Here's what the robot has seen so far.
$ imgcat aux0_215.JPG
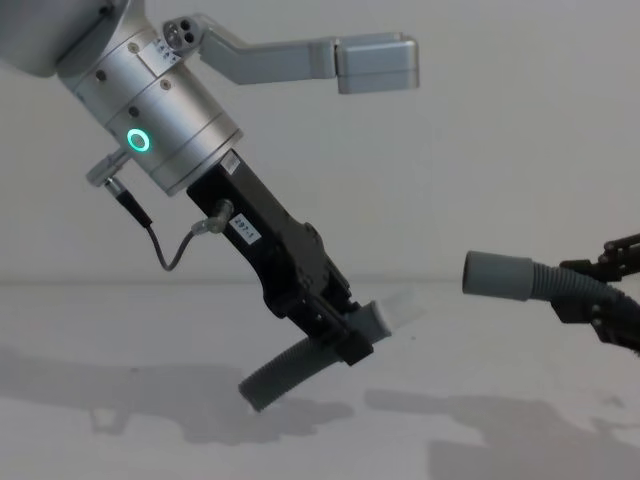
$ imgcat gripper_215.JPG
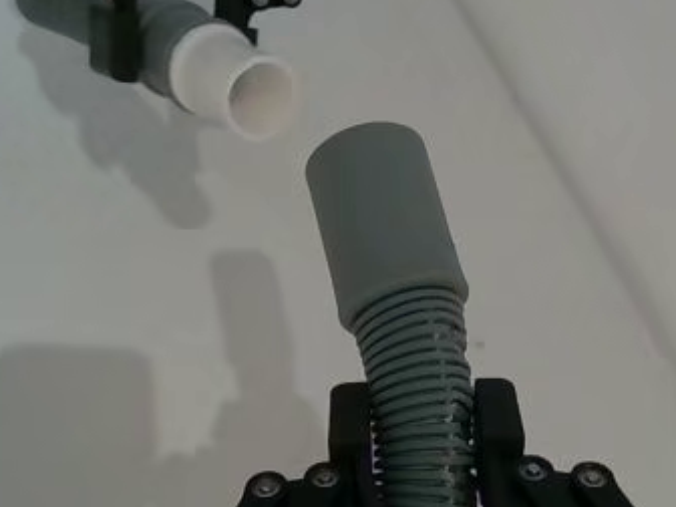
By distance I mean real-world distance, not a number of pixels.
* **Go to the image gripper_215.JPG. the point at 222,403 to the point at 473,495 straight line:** 13.9 centimeters
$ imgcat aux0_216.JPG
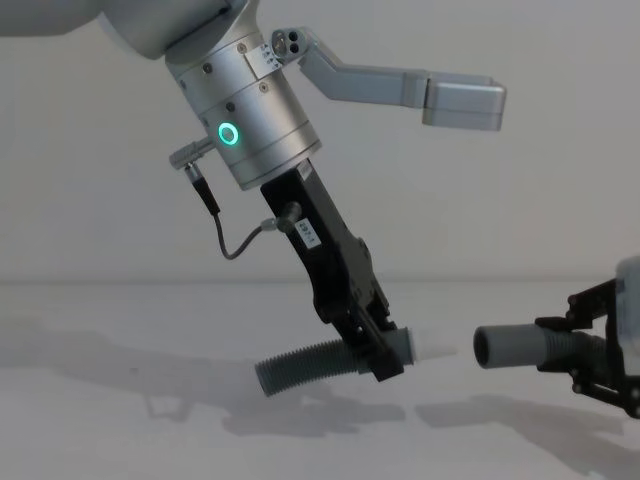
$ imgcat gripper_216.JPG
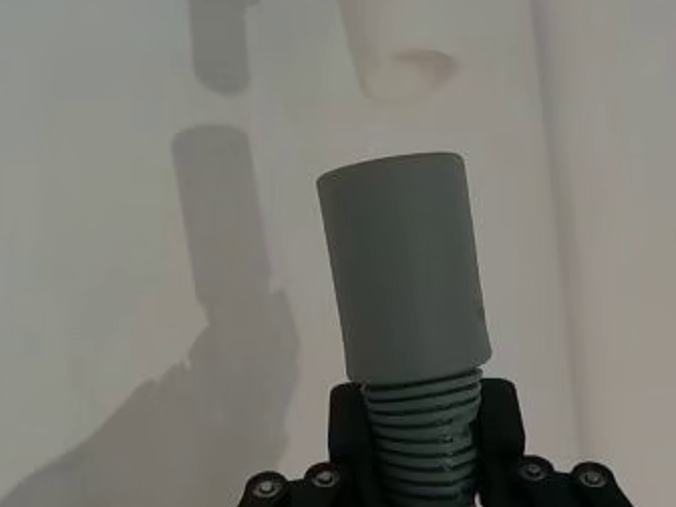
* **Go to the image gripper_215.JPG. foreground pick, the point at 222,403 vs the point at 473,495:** the point at 473,495
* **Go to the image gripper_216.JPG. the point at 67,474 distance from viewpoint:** 15.1 centimeters
